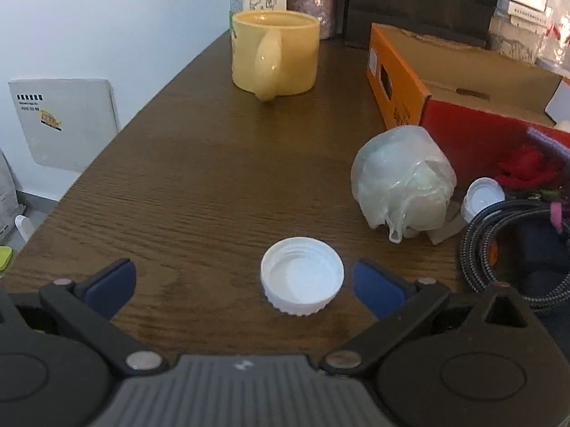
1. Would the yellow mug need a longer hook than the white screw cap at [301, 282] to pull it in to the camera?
yes
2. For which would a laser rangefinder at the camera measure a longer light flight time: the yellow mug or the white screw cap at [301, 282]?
the yellow mug
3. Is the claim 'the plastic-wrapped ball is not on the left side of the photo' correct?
yes
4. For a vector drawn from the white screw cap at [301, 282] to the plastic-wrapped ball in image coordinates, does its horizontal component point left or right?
right
